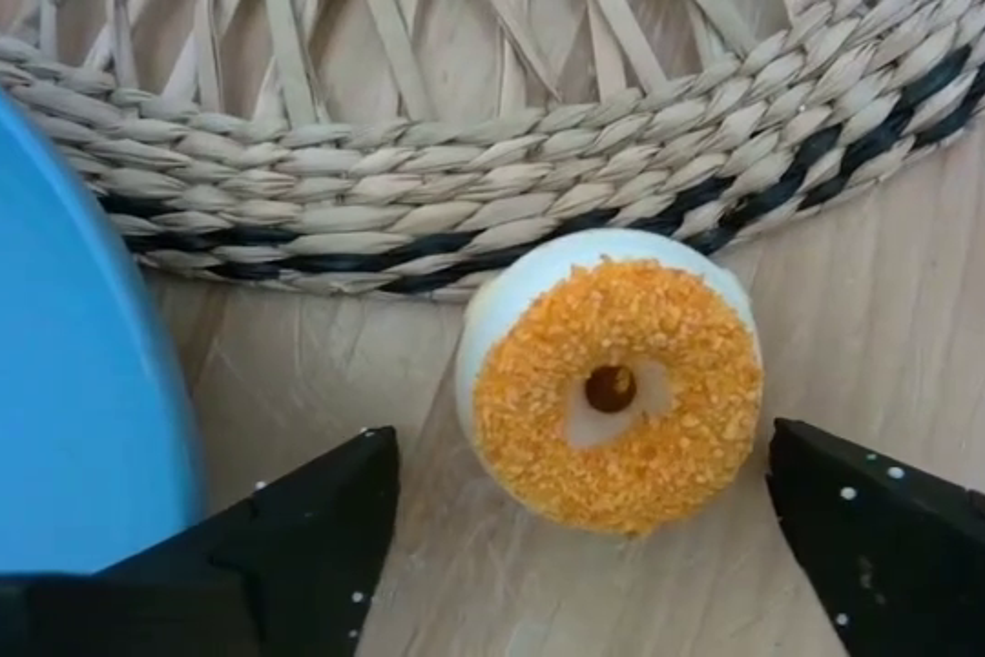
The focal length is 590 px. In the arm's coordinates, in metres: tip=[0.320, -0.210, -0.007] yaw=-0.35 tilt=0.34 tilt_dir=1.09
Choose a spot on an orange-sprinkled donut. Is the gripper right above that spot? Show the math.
Orange-sprinkled donut: pixel (610, 396)
Where the gripper would land: (578, 438)
Offset right in the picture: about 0.003 m
Offset up in the picture: about 0.010 m
Picture right, in the arm's axes = (cos(yaw), sin(yaw)) = (cos(-0.35), sin(-0.35)) = (0.939, -0.343)
Picture up, in the arm's axes = (-sin(yaw), cos(yaw)) = (0.343, 0.939)
Move = offset right * picture right + offset up * picture up = 0.003 * (0.939, -0.343) + 0.010 * (0.343, 0.939) = (0.006, 0.008) m
Target = tip + move = (0.320, -0.210) + (0.006, 0.008) = (0.326, -0.202) m
Length of the move = sqrt(0.006^2 + 0.008^2) = 0.010 m
Lined up (within 0.02 m)? 0.010 < 0.02, so yes
